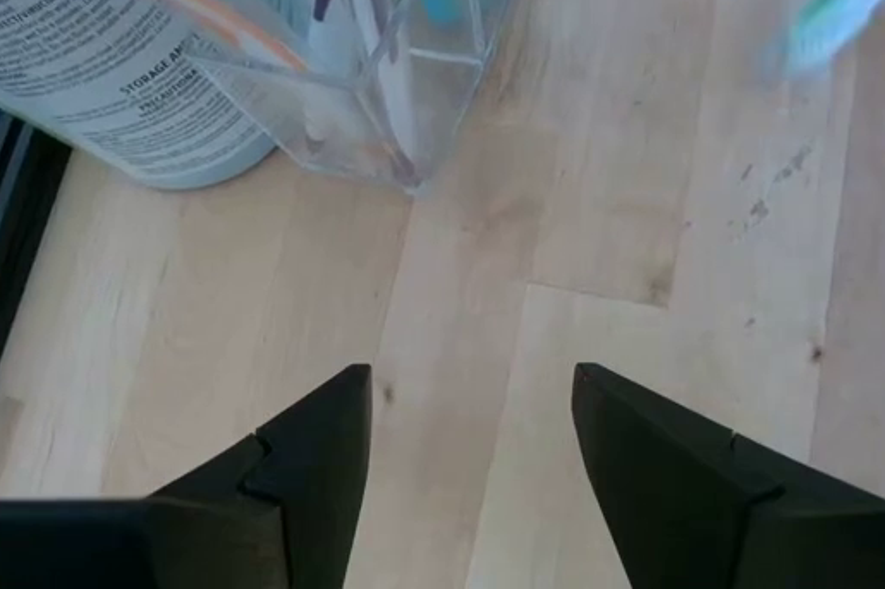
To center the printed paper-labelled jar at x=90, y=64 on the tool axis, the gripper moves 3.9 inches to the left and 2.4 inches up.
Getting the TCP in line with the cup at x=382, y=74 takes 0.8 inches to the left and 2.3 inches up.
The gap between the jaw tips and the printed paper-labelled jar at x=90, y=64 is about 5.1 inches.
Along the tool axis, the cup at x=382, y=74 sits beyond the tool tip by 2.7 inches.
